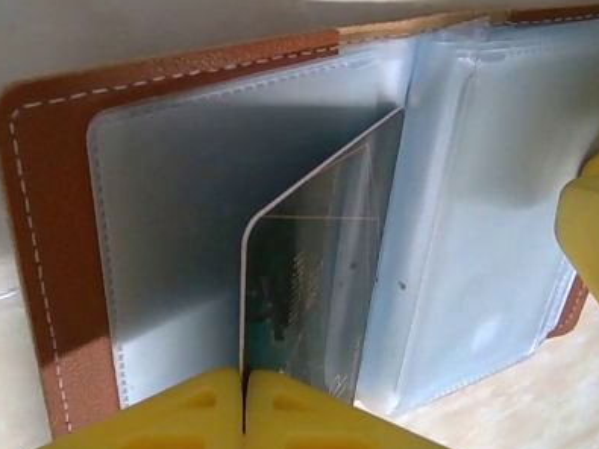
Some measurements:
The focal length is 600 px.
[request] Kindly provide the distance between the spot at (128, 164) and the card holder at (47, 217).
[reply] 0.6 inches
[request] is the spot at (523, 65) further away than 9 inches from cam
Write 1 for yes and 0 for no.
[reply] 0
[request] What is the true 3D distance from the spot at (523, 65) to the spot at (173, 160)?
[reply] 2.8 inches
[request] Which lies at the greater depth: the spot at (173, 354) or the card holder at (47, 217)?
[reply] the spot at (173, 354)
[request] What's the distance from my viewpoint to the spot at (314, 69)?
[reply] 4.1 inches
[request] Which is closer to the camera if you compare the spot at (564, 401) and the spot at (275, 386)?
[reply] the spot at (275, 386)
[request] What's the distance to the spot at (128, 164) from the camera position?
[reply] 3.6 inches
[request] Check whether the distance from the camera to the spot at (173, 160) exceeds 5 inches. Write 1 for yes and 0 for no.
[reply] 0
